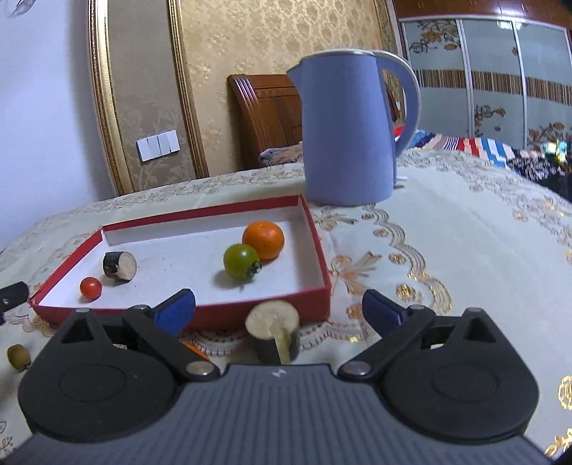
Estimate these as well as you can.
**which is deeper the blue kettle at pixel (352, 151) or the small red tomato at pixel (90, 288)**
the blue kettle

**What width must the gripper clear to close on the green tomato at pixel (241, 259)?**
3.5 cm

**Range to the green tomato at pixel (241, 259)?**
24.4 cm

